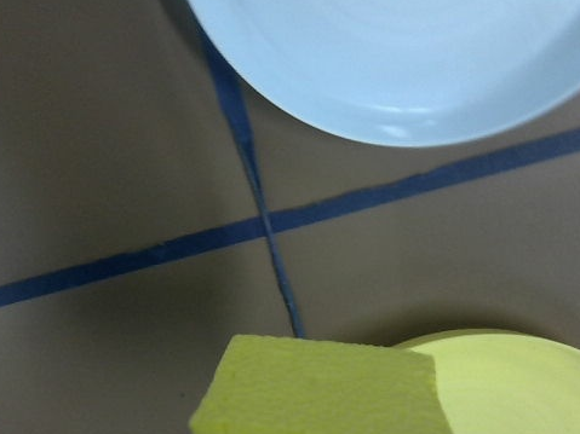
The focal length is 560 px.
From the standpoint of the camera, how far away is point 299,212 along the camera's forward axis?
0.254 m

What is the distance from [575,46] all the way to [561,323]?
12.8 centimetres

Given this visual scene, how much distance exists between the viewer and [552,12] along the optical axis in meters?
0.224

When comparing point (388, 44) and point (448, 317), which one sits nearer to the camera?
point (388, 44)

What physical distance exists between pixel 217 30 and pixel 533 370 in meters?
0.215

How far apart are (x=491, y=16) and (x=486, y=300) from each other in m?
0.126

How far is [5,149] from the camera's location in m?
0.246

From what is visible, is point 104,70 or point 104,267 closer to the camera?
point 104,70

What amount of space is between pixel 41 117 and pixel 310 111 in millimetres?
116

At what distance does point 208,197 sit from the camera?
0.827ft

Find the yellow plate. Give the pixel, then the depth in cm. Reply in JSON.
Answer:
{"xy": [540, 415], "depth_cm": 28.3}

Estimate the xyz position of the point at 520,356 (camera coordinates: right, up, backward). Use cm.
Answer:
(11.1, -6.7, -27.0)

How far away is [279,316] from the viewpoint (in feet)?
0.884

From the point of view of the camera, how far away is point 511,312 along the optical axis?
268 mm

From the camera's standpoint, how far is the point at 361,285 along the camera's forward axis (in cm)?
26.5

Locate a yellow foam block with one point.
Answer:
[328,428]

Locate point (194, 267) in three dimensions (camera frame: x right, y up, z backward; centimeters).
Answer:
(-4.5, -2.4, -26.2)

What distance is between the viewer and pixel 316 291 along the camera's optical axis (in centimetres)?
26.6

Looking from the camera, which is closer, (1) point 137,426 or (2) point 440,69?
(2) point 440,69
